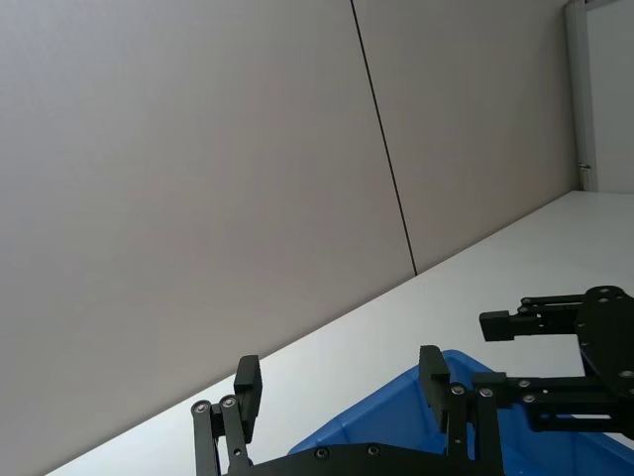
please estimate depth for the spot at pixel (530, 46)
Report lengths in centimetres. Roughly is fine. about 64 centimetres
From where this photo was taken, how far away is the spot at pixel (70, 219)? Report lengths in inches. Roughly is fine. about 16 inches
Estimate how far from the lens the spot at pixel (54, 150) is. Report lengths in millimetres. about 397 millimetres
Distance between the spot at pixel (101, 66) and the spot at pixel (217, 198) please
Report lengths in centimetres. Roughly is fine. about 18 centimetres
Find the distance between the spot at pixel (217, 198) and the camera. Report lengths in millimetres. about 473 millimetres
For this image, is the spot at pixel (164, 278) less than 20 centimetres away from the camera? no
